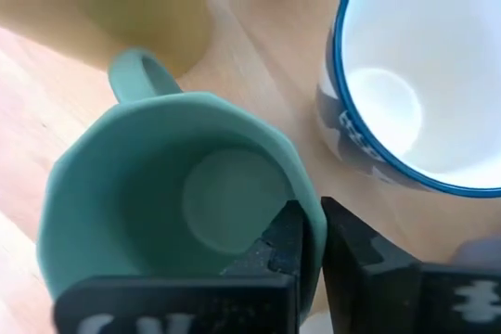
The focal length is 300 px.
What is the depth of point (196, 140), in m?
0.125
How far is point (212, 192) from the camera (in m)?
0.146
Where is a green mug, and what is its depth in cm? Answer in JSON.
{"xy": [174, 181], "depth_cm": 13.9}
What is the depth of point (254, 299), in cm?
3.5
